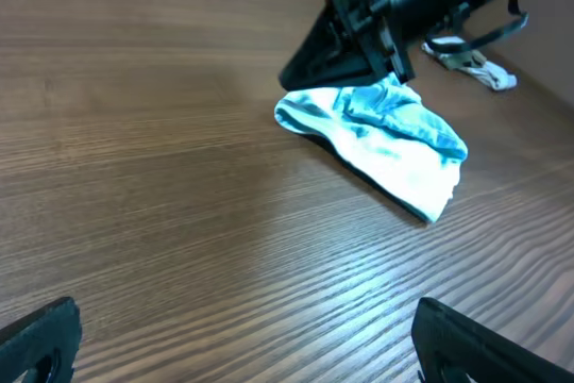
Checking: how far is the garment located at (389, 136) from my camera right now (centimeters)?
I'd estimate 36.8 centimetres.
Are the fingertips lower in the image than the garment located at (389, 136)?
Yes.
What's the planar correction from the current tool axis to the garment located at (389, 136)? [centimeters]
Move the gripper 15.0 centimetres to the right and 3.6 centimetres down.
